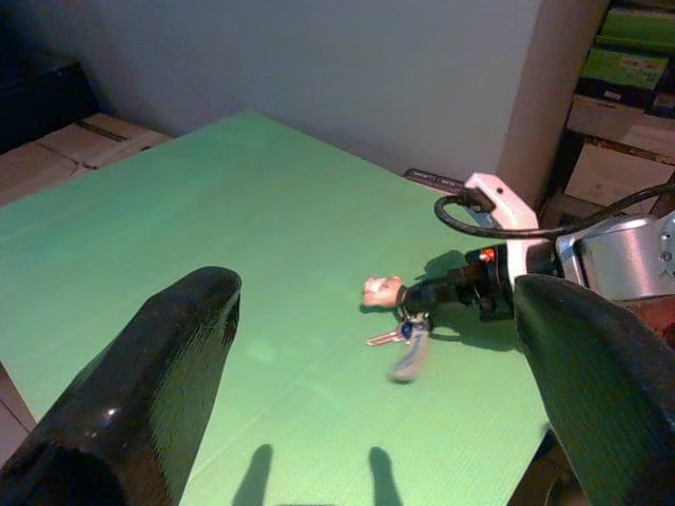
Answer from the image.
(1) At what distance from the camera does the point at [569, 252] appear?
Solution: 27.4 centimetres
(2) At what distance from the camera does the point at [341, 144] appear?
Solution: 63.3 centimetres
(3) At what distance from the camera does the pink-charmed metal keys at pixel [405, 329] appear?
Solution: 38.0 centimetres
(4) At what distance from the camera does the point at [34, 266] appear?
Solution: 44.3 centimetres
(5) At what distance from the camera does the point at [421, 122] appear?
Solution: 54.1 centimetres
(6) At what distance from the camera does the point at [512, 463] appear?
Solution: 30.2 centimetres
